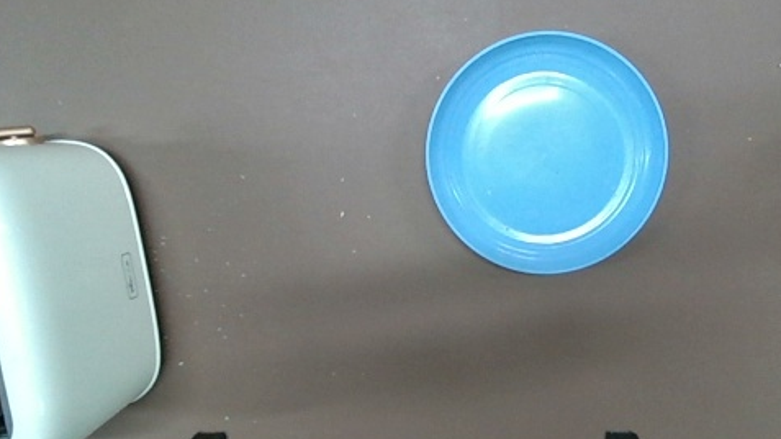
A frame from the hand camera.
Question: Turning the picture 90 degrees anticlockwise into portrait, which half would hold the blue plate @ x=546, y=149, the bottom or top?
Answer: top

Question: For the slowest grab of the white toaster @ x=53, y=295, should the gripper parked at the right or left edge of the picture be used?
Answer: right

